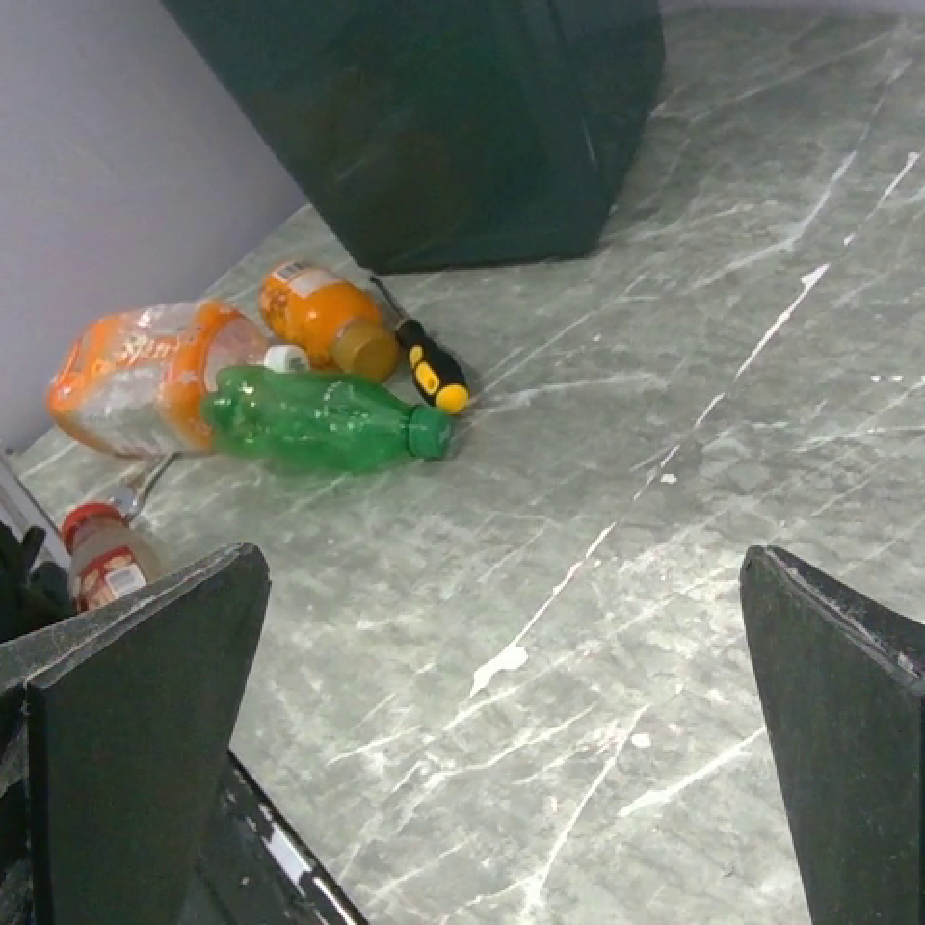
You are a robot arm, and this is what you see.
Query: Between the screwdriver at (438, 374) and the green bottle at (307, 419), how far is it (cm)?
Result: 8.6 cm
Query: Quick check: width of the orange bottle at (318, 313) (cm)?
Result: 5.9 cm
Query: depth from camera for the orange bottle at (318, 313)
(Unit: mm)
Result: 575 mm
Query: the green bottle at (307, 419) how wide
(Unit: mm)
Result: 59 mm
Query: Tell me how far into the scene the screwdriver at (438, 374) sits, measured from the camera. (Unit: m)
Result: 0.526 m
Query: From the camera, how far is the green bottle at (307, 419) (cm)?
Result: 52.1 cm
